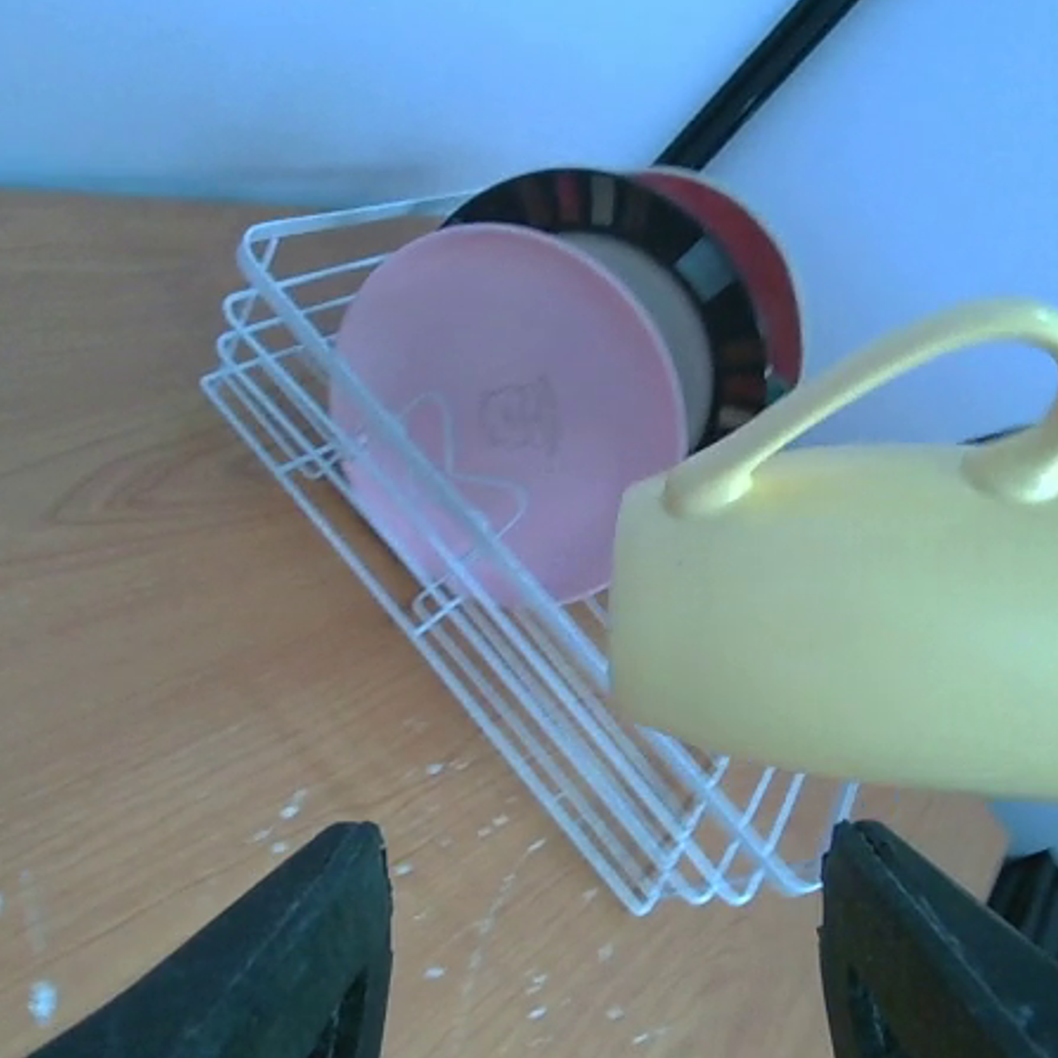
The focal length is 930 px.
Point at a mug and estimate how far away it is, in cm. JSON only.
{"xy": [857, 614], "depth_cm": 18.6}
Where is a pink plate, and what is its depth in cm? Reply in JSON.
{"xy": [519, 365], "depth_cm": 47.8}
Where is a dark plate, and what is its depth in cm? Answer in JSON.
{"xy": [566, 200], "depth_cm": 49.1}
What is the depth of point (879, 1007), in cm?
7.8
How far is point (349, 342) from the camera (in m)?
0.49
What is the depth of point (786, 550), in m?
0.19
